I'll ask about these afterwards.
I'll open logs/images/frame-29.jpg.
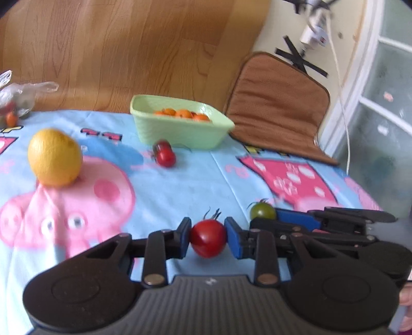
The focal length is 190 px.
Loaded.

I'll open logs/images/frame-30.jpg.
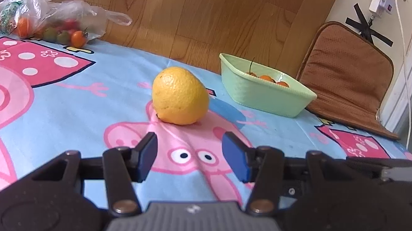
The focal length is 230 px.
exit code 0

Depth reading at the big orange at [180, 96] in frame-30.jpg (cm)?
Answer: The depth is 23.1 cm.
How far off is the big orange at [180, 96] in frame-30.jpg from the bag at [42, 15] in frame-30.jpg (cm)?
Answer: I get 32.2 cm.
